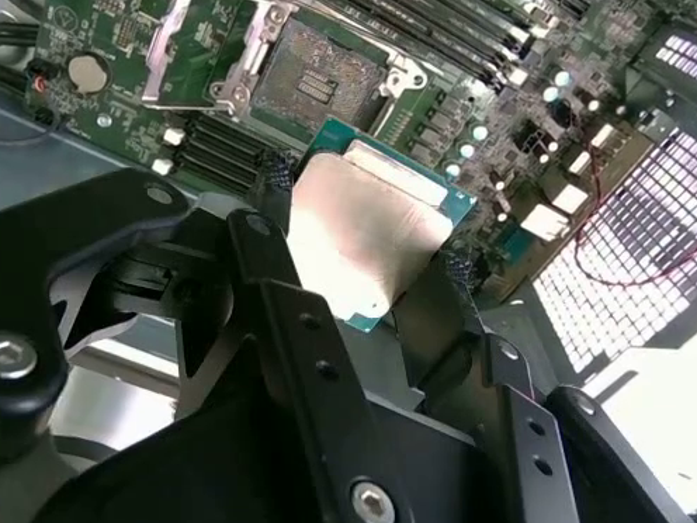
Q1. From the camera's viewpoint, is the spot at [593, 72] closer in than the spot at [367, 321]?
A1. no

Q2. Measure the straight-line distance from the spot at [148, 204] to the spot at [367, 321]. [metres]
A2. 0.077

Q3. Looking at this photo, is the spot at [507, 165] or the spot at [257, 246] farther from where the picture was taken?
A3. spot at [507, 165]

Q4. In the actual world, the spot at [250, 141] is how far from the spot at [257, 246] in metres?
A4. 0.231

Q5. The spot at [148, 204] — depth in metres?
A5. 0.098

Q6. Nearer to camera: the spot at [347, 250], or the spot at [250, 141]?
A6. spot at [347, 250]

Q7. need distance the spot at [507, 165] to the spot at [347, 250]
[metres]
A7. 0.218

